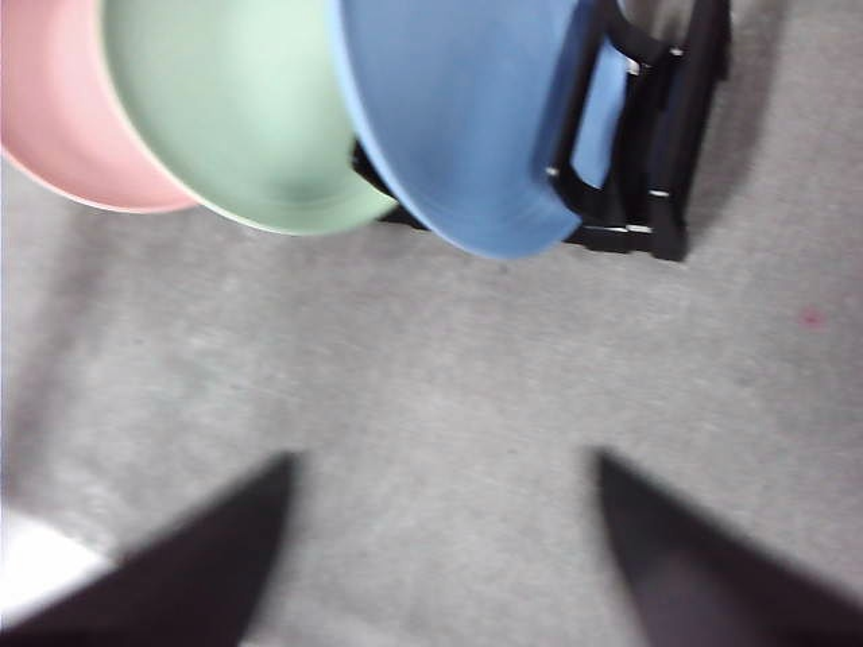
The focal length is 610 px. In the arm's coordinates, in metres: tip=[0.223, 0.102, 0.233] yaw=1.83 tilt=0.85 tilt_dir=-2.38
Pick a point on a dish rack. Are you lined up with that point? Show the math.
Dish rack: at (637, 214)
Where the gripper would land if lowered vertically: (644, 515)
Offset right in the picture ≈ 0.015 m
Offset up in the picture ≈ 0.148 m
Picture right, in the arm's axes = (cos(yaw), sin(yaw)) = (cos(1.83), sin(1.83)) = (-0.256, 0.967)
Picture up, in the arm's axes = (-sin(yaw), cos(yaw)) = (-0.967, -0.256)
Move = offset right × picture right + offset up × picture up = 0.015 × (-0.256, 0.967) + 0.148 × (-0.967, -0.256) = (-0.147, -0.023) m
Goal = tip + move = (0.223, 0.102) + (-0.147, -0.023) = (0.076, 0.079) m
Length of the move = √((-0.147)² + (-0.023)²) = 0.149 m
Lined up (within 0.02 m)? 0.149 ≥ 0.02, so no
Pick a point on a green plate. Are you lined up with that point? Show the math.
Green plate: at (225, 86)
Where the gripper would land if lowered vertically: (644, 515)
Offset right in the picture ≈ -0.184 m
Offset up in the picture ≈ 0.228 m
Picture right, in the arm's axes = (cos(yaw), sin(yaw)) = (cos(1.83), sin(1.83)) = (-0.256, 0.967)
Picture up, in the arm's axes = (-sin(yaw), cos(yaw)) = (-0.967, -0.256)
Move = offset right × picture right + offset up × picture up = -0.184 × (-0.256, 0.967) + 0.228 × (-0.967, -0.256) = (-0.173, -0.236) m
Goal = tip + move = (0.223, 0.102) + (-0.173, -0.236) = (0.050, -0.134) m
Length of the move = √((-0.173)² + (-0.236)²) = 0.293 m
Lined up (within 0.02 m)? 0.293 ≥ 0.02, so no
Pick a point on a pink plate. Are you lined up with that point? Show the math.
Pink plate: at (68, 135)
Where the gripper would land if lowered vertically: (644, 515)
Offset right in the picture ≈ -0.338 m
Offset up in the picture ≈ 0.248 m
Picture right, in the arm's axes = (cos(yaw), sin(yaw)) = (cos(1.83), sin(1.83)) = (-0.256, 0.967)
Picture up, in the arm's axes = (-sin(yaw), cos(yaw)) = (-0.967, -0.256)
Move = offset right × picture right + offset up × picture up = -0.338 × (-0.256, 0.967) + 0.248 × (-0.967, -0.256) = (-0.153, -0.390) m
Goal = tip + move = (0.223, 0.102) + (-0.153, -0.390) = (0.070, -0.288) m
Length of the move = √((-0.153)² + (-0.390)²) = 0.419 m
Lined up (within 0.02 m)? 0.419 ≥ 0.02, so no
